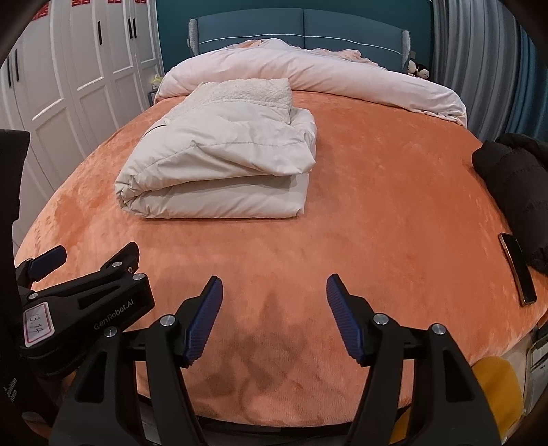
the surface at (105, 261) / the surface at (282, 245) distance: 28.6 cm
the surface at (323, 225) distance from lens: 29.8 cm
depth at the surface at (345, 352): 18.2 cm
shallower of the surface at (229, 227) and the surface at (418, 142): The surface at (229, 227)
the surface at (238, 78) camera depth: 81.8 cm
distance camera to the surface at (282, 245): 27.8 cm
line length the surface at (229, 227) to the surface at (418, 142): 59.0 cm
